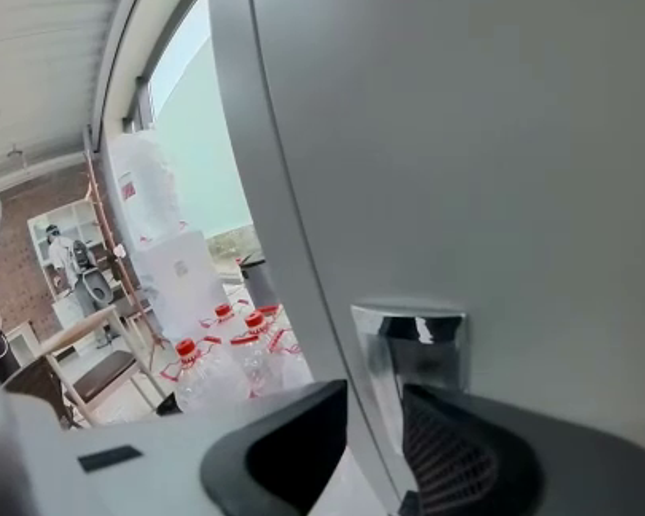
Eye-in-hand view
(1) Guess how far the spot at <234, 218> is from the lens. (in inches)
Solution: About 64.9 in.
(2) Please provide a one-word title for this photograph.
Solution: Workspace
(3) Looking at this photo, is the spot at <182, 371> farther from the camera than the chrome handle at <416, 338>? Return a boolean.
Solution: true
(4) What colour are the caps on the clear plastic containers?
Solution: Red
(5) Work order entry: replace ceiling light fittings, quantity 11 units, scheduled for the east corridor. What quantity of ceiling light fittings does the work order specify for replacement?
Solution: The work order specifies 11 units.
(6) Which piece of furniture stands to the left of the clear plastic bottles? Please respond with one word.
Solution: Chair
(7) Between the spot at <234, 218> and the chrome handle at <416, 338>, how far is it? (in inches)
Solution: That's roughly 67.4 in.
